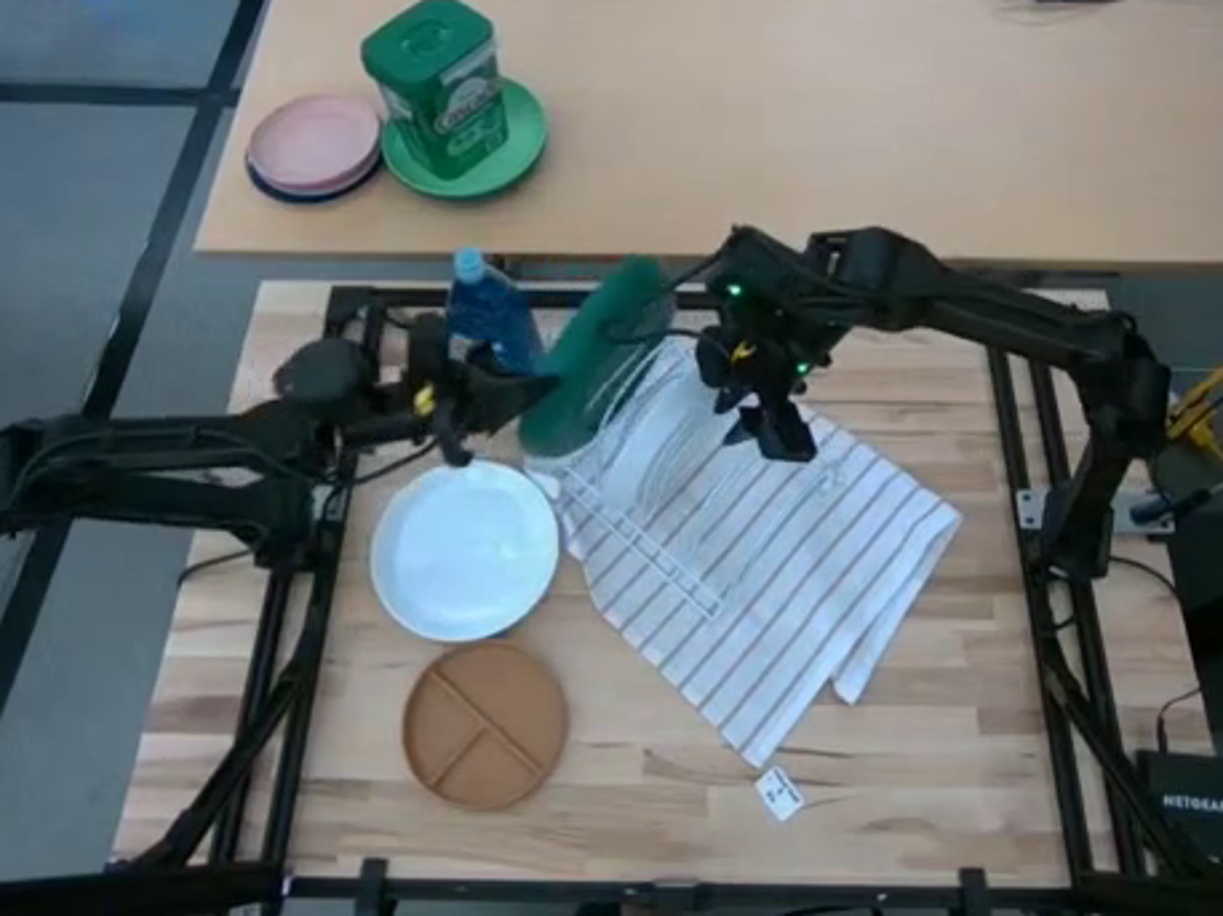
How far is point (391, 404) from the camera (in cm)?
77.5
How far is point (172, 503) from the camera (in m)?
0.838
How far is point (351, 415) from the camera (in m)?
0.742
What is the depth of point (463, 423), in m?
0.743
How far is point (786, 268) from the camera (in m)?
0.704
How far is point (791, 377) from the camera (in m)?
0.779
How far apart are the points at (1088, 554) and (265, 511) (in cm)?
87.8
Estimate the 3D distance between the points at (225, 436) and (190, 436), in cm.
2.7
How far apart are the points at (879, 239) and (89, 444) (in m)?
0.678
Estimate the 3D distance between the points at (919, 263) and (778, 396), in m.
0.188
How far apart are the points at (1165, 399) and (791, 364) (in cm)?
30.9
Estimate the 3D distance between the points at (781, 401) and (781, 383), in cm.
2.0
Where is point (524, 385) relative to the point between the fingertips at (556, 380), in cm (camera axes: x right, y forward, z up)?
-2.8, -1.1, -0.6
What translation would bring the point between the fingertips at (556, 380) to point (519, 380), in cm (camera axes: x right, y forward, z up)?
-3.3, -0.9, -0.1
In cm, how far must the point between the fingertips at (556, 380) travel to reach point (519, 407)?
4.2
